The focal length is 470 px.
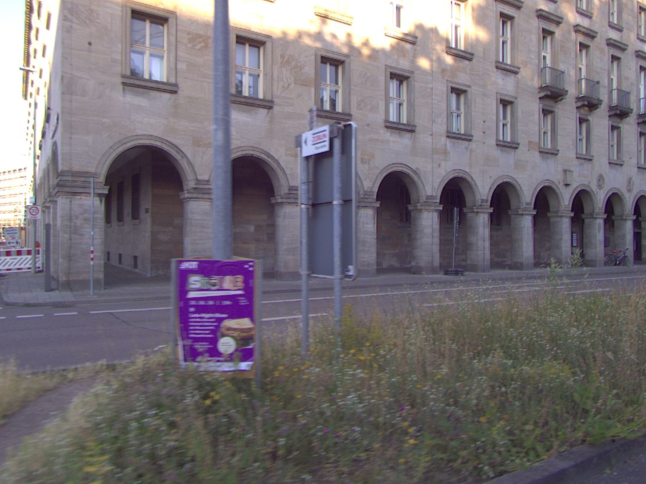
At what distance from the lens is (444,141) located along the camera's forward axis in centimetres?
2240

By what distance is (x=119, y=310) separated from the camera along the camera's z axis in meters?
9.91

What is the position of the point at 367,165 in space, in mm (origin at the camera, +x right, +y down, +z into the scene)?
(1858, -3088, 19777)

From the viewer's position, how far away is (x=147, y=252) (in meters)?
18.2

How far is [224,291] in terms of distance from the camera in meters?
3.60

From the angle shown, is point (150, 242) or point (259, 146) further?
point (150, 242)

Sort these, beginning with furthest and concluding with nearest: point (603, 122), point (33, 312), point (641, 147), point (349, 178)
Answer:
point (641, 147) → point (603, 122) → point (33, 312) → point (349, 178)

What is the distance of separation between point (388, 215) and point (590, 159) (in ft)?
46.3

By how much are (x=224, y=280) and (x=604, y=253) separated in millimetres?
34136

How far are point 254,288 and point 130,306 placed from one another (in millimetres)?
8040

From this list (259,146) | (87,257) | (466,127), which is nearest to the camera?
(87,257)

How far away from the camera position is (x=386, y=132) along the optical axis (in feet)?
67.0

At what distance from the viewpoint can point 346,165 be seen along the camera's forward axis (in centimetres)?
460

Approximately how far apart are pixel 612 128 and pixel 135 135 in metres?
30.3

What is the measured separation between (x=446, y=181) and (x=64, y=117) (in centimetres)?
2050

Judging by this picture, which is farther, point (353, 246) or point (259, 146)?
point (259, 146)

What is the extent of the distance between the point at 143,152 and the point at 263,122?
547 centimetres

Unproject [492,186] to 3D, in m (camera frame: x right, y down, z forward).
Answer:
(10.55, -3.33, 29.91)

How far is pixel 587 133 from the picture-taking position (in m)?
29.4

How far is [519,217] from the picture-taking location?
2579 centimetres

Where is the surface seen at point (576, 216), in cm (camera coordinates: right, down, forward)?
(1839, -176, 3528)

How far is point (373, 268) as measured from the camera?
2076 cm

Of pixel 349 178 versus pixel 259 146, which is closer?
pixel 349 178
